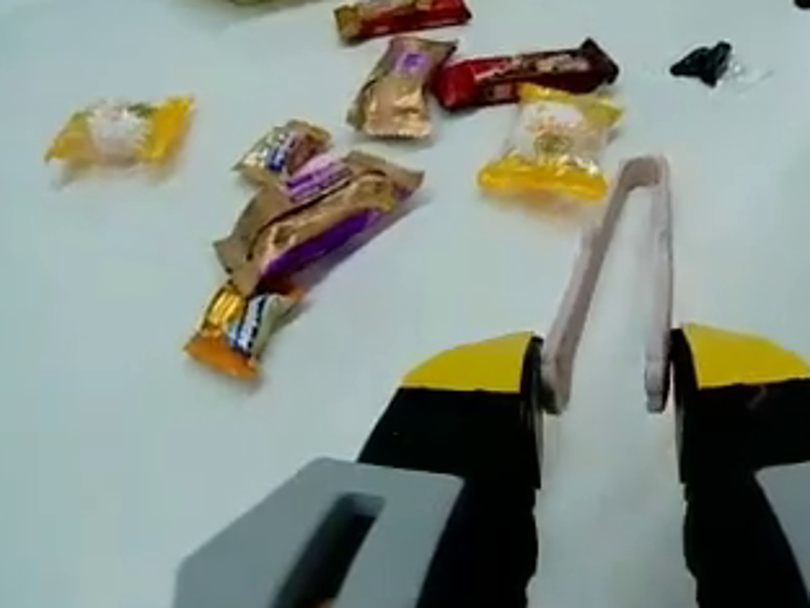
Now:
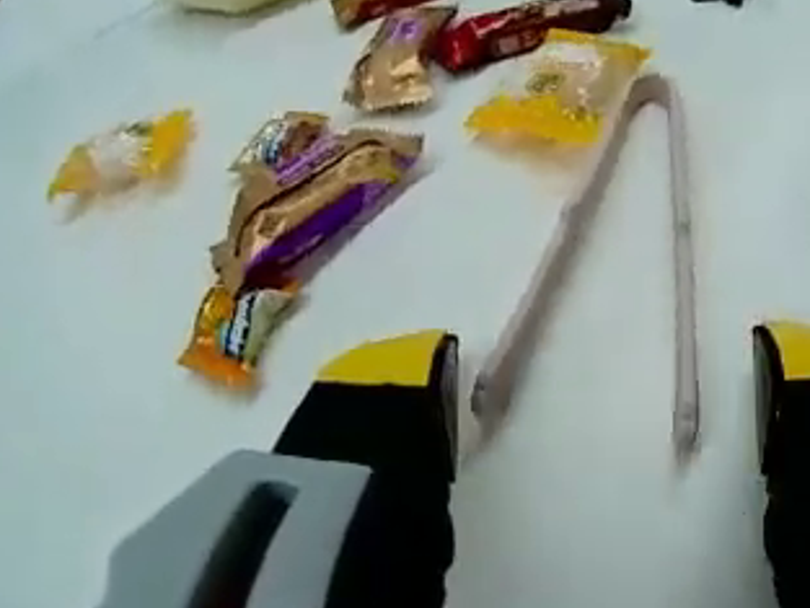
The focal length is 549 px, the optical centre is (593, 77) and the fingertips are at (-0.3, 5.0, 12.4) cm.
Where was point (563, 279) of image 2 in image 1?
[577, 334]
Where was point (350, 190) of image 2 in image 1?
[356, 213]
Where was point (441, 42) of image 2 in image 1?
[439, 78]
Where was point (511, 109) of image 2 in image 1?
[505, 160]
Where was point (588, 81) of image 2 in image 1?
[574, 141]
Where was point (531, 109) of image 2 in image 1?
[523, 164]
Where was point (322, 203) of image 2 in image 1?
[330, 222]
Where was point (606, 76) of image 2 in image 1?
[588, 136]
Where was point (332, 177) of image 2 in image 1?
[340, 200]
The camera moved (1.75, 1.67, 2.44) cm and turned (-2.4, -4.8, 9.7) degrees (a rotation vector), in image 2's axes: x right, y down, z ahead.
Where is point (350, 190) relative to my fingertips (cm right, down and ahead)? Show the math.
Same point in image 1: (356, 213)
Lens distortion: large, but it has little effect on this depth
Corrected for the turn = (356, 213) rotated by (2.4, 4.8, -9.7) degrees = (434, 218)
Parallax in x = 434 - 350 = 84 px
Pixels from centre = 434 - 593 = -159 px
Depth = (focal length × move right - pixels from centre × move ahead) / parallax = (549 × 1.75 - (-159) × 2.44) / 84 = (960.75 - (-387.96)) / 84 = 1348.71 / 84 = 16.1 cm
Right of the camera ≈ -7.8 cm
Down from the camera ≈ 3.6 cm
Offset = (right, down, depth) - fingertips = (-7.8, 3.6, 16.1) - (-0.3, 5.0, 12.4) = (-7.5, -1.4, 3.7) cm
Between the fingers? no
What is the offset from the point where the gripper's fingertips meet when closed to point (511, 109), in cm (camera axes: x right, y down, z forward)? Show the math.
Same point in image 1: (505, 160)
Lens distortion: small
Corrected for the turn = (505, 160) rotated by (2.4, 4.8, -9.7) degrees = (565, 146)
Parallax in x = 565 - 511 = 54 px
Pixels from centre = 565 - 593 = -28 px
Depth = (focal length × move right - pixels from centre × move ahead) / parallax = (549 × 1.75 - (-28) × 2.44) / 54 = (960.75 - (-68.32)) / 54 = 1029.07 / 54 = 19.1 cm
Right of the camera = (x - centre x) × depth / focal length = (511 - 593) × 19.1 / 549 = -2.9 cm
Down from the camera = (y - centre y) × depth / focal length = (109 - 77) × 19.1 / 549 = 1.1 cm
Offset = (right, down, depth) - fingertips = (-2.9, 1.1, 19.1) - (-0.3, 5.0, 12.4) = (-2.6, -3.9, 6.7) cm
Between the fingers? no
